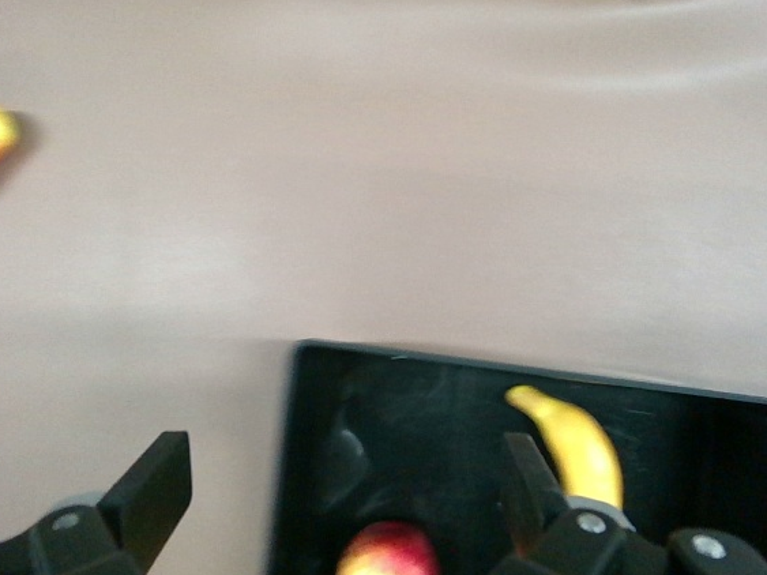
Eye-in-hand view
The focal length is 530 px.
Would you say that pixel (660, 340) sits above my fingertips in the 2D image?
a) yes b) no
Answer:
a
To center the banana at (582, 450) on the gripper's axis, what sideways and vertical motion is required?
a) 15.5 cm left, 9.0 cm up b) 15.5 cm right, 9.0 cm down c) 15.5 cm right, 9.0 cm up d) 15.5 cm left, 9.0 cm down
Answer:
b
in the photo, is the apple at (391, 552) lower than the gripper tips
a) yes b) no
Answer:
a
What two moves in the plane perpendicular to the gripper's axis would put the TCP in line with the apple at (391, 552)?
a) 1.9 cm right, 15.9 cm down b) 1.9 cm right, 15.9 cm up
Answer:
a
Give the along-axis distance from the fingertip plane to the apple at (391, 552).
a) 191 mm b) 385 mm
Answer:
a
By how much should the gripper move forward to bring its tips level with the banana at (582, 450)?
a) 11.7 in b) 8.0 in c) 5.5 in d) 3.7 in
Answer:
b
